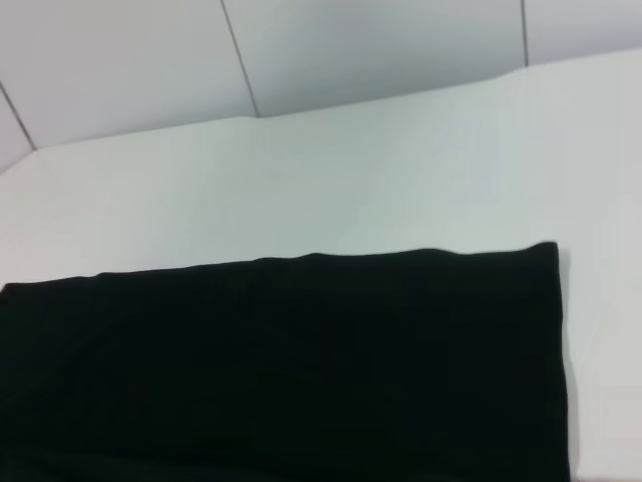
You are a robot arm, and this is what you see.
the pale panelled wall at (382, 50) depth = 80 cm
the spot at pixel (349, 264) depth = 51 cm
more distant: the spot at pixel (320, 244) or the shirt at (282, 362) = the spot at pixel (320, 244)
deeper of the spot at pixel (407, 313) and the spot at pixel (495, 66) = the spot at pixel (495, 66)
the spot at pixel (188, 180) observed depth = 75 cm
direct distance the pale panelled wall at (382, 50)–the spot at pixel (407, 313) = 47 cm
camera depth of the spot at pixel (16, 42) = 90 cm
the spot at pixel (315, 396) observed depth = 39 cm
